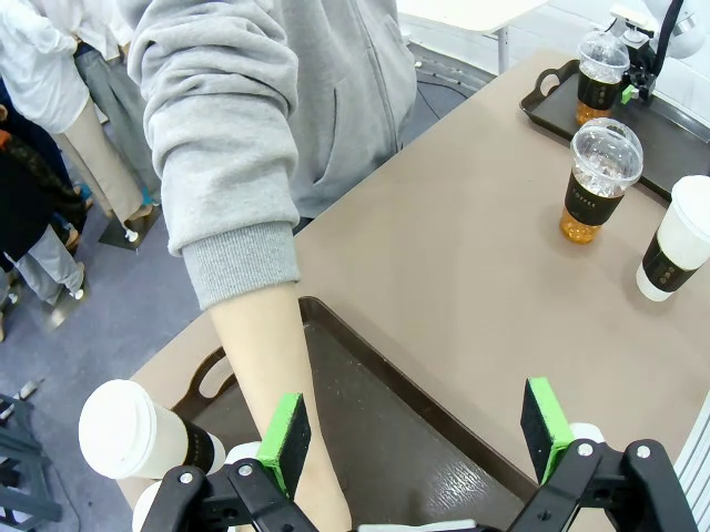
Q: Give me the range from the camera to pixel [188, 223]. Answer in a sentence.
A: Its depth is about 11.3 inches.
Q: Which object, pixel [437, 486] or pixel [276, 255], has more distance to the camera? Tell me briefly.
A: Pixel [437, 486], I'd say.
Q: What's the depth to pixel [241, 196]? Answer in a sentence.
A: Pixel [241, 196] sits about 11.8 inches away.
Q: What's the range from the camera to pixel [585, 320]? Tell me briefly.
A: Maybe 17.2 inches.
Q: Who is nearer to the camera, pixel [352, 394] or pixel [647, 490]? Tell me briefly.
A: Pixel [647, 490], I think.
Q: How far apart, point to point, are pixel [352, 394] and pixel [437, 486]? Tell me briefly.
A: Roughly 5.6 inches.
